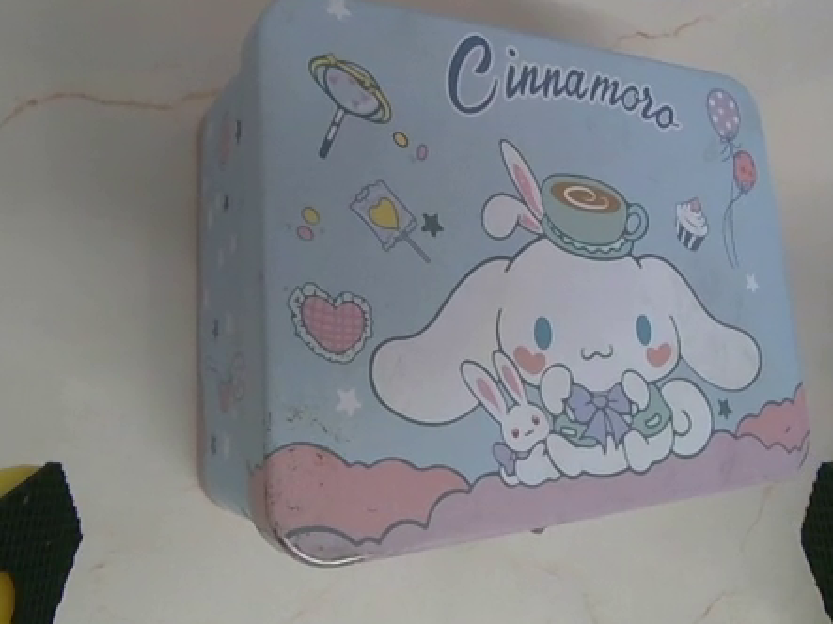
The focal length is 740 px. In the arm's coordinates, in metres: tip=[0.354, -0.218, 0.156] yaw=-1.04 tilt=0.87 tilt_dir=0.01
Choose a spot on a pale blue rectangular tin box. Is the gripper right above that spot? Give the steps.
Pale blue rectangular tin box: at (478, 322)
Spot straight below the gripper: (269, 479)
Error right in the picture ≈ 0.049 m
Error up in the picture ≈ 0.035 m
Picture right, in the arm's axes = (cos(yaw), sin(yaw)) = (cos(-1.04), sin(-1.04)) = (0.506, -0.862)
Picture up, in the arm's axes = (-sin(yaw), cos(yaw)) = (0.862, 0.506)
Move = error right * picture right + error up * picture up = 0.049 * (0.506, -0.862) + 0.035 * (0.862, 0.506) = (0.055, -0.025) m
New position = tip + move = (0.354, -0.218) + (0.055, -0.025) = (0.409, -0.243) m
Distance to move = sqrt(0.055^2 + (-0.025)^2) = 0.060 m
Lined up (within 0.02 m)? 0.060 >= 0.02, so no
